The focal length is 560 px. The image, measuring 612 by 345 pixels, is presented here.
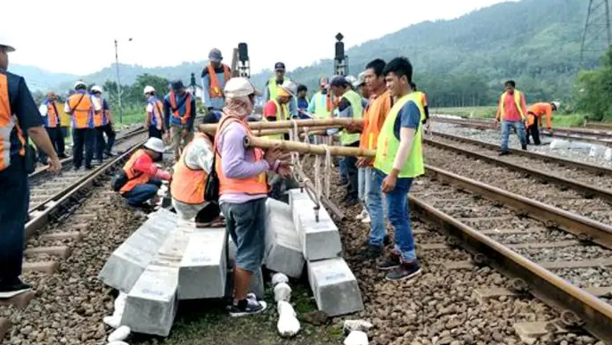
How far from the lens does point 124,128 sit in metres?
30.8

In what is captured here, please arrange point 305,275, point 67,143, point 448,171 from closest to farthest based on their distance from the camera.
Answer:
point 305,275 < point 448,171 < point 67,143

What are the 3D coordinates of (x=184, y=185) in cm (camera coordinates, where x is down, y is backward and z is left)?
(13, -560, 120)

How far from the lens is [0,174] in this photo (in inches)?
168

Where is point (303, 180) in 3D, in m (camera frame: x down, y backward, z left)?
(0.07, -4.87, 0.02)

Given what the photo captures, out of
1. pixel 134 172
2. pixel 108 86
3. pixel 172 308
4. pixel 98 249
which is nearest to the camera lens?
pixel 172 308

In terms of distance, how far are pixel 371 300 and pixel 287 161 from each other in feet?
4.31

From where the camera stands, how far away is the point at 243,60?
14839 mm

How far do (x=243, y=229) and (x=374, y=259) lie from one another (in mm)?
1665

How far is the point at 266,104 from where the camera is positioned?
28.1 feet

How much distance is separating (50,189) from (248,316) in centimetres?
672

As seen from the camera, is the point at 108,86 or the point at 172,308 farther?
the point at 108,86

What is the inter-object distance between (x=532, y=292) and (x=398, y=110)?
1.73 metres

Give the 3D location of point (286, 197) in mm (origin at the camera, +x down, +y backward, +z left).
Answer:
(329, -7456, 259)

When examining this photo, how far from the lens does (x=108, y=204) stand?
8321 mm

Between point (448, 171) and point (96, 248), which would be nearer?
point (96, 248)

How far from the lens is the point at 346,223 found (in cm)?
700

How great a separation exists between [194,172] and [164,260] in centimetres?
111

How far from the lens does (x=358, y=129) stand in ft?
20.0

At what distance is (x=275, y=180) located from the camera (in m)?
7.80

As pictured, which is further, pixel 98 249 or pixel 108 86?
pixel 108 86

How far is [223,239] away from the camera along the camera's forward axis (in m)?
4.79

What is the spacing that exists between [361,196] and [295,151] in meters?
2.69
